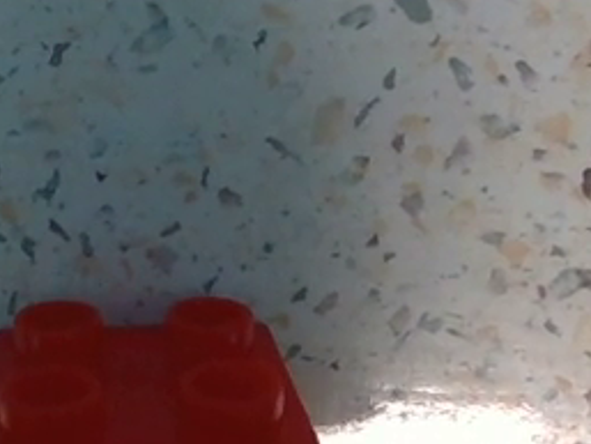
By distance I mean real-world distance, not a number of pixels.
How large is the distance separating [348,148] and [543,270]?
0.028 meters

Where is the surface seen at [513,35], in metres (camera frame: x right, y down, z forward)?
(0.023, -0.020, 0.100)

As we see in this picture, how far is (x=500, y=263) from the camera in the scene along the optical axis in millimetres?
108

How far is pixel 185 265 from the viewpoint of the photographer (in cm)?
10.0

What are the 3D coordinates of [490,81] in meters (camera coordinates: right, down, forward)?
(0.020, -0.015, 0.101)

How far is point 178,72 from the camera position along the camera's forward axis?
94 mm

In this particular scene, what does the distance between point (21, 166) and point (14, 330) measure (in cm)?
1.8

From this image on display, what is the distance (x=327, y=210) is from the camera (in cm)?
10.2

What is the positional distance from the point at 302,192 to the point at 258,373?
2.5 centimetres

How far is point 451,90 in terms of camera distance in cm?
10.1

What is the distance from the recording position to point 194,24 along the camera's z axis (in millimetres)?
93

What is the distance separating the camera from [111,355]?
0.091 meters

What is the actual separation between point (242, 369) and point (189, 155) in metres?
0.026

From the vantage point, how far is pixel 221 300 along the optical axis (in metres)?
0.099

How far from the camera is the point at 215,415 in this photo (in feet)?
0.252

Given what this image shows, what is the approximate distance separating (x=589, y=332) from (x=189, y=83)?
2.23 inches

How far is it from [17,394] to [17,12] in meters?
0.039

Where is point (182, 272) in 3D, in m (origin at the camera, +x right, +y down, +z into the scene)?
(-0.013, 0.006, 0.100)

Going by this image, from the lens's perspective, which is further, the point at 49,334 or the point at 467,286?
the point at 467,286

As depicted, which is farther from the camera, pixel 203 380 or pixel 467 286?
pixel 467 286
